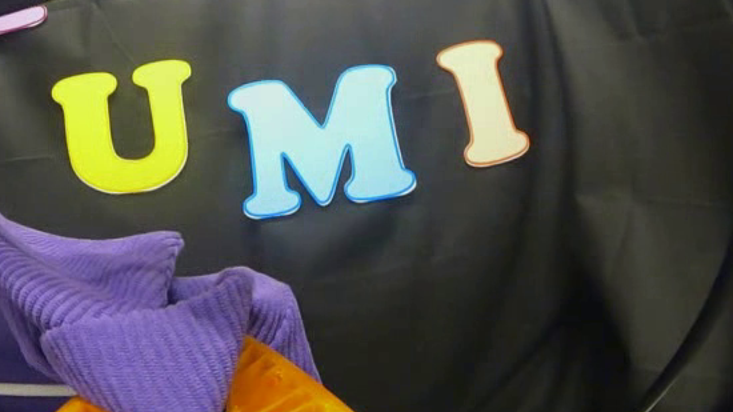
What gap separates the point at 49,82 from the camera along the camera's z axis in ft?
2.606

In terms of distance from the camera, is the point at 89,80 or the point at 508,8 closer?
the point at 89,80

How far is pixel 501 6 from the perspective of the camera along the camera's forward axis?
3.666ft

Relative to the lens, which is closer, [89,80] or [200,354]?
[200,354]

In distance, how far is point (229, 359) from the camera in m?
0.114

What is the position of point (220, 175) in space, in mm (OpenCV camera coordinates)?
(-322, -75, 911)

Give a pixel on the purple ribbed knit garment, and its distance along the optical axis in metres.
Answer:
[132, 330], 0.106 metres

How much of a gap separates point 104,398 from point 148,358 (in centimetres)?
1.9

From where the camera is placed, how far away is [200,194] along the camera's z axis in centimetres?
89.7

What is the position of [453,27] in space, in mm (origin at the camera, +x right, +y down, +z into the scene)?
(272, -516, 1072)

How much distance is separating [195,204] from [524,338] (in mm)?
991

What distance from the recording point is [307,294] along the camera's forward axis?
0.949m

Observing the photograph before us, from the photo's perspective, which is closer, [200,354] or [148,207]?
[200,354]

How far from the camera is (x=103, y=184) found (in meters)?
0.835

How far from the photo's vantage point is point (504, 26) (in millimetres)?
1114

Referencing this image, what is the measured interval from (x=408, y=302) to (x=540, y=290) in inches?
15.47

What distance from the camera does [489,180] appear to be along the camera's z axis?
1068 mm

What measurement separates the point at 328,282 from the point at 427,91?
1.837 ft
